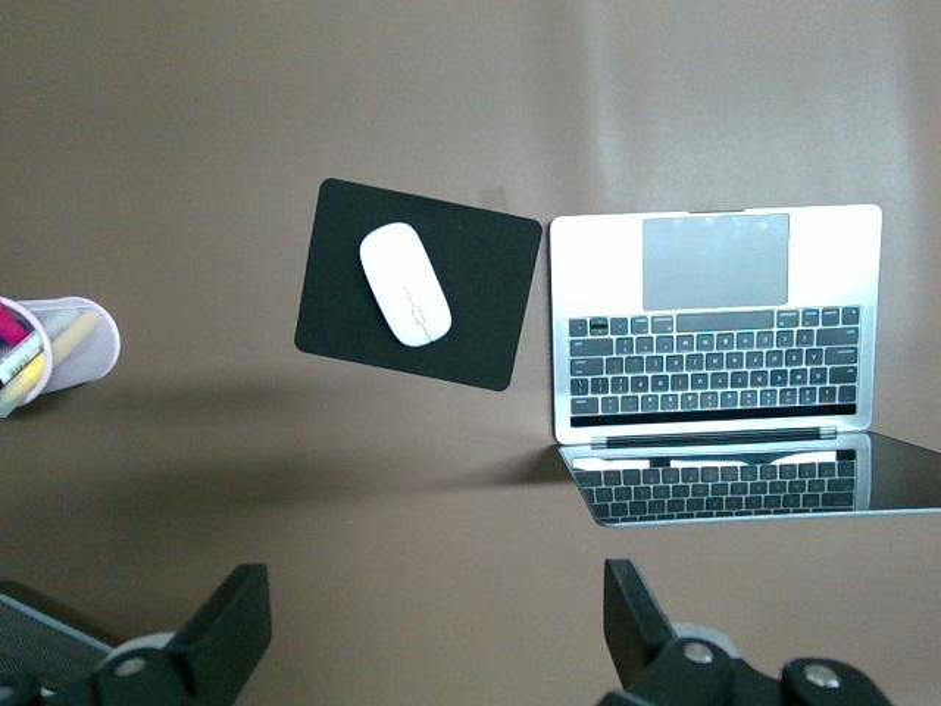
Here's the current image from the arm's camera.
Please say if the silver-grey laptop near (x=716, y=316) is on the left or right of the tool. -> My answer: right.
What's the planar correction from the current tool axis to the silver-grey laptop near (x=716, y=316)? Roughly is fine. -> The gripper should go 0.23 m to the right and 0.07 m up.
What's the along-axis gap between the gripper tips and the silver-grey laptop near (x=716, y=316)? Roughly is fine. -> Close to 0.37 m.
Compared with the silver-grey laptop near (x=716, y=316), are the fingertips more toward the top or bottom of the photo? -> The fingertips are nearer the bottom of the photo than the silver-grey laptop near (x=716, y=316).
